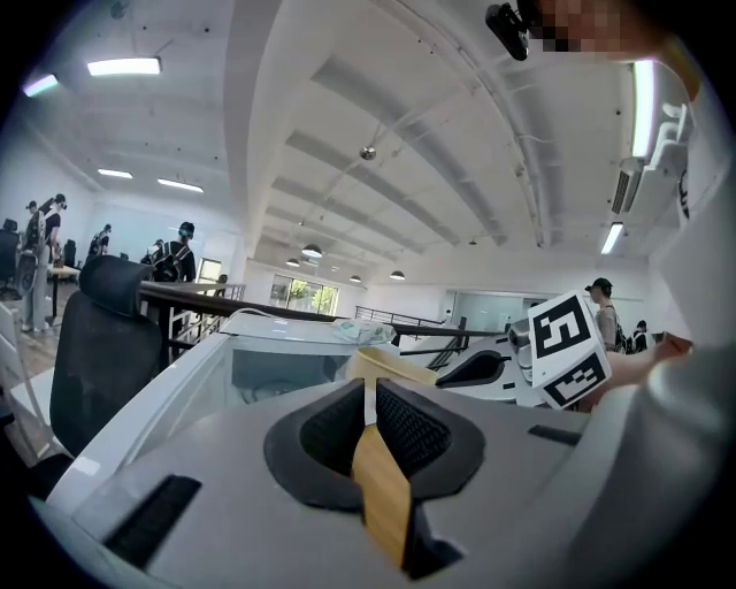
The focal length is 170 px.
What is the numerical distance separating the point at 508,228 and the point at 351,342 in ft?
16.775

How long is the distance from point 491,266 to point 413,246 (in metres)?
2.553

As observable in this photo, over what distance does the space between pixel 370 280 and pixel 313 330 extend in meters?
6.109

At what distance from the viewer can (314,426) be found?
6.2 centimetres

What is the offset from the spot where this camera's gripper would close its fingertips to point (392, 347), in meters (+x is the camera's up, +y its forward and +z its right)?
(-0.111, 0.394, 0.060)

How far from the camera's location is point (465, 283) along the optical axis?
493.2 centimetres

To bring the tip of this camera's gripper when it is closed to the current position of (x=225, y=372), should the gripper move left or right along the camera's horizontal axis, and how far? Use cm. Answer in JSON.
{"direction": "left", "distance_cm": 28.8}

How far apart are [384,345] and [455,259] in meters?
5.651

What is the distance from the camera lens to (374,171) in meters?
3.006

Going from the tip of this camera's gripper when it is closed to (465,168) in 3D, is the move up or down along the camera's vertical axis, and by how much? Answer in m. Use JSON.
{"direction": "up", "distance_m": 2.194}

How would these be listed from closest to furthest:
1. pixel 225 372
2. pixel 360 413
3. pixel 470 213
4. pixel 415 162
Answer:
pixel 360 413 < pixel 225 372 < pixel 415 162 < pixel 470 213

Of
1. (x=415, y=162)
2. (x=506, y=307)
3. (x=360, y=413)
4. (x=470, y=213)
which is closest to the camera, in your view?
(x=360, y=413)

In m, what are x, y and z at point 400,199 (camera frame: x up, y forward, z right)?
(2.150, 3.679, 0.703)

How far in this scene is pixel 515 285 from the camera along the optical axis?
154.63 inches

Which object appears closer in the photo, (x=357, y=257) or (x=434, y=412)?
(x=434, y=412)

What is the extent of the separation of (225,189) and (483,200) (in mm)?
5942

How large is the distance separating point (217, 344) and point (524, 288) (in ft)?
18.438

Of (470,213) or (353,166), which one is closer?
(353,166)

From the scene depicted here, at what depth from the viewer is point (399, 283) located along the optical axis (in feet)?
21.085

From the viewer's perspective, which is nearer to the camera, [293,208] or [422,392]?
[422,392]

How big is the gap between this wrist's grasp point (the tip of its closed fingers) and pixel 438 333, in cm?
166.6

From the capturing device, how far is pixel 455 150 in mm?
2078

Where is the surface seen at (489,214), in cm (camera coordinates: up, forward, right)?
(183.3, 338.7, 277.3)

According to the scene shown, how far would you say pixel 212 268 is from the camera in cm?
376.1

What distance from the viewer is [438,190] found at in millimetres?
3136

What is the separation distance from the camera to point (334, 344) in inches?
16.16

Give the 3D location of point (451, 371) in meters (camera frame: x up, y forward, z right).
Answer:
(-0.107, 0.215, 0.111)
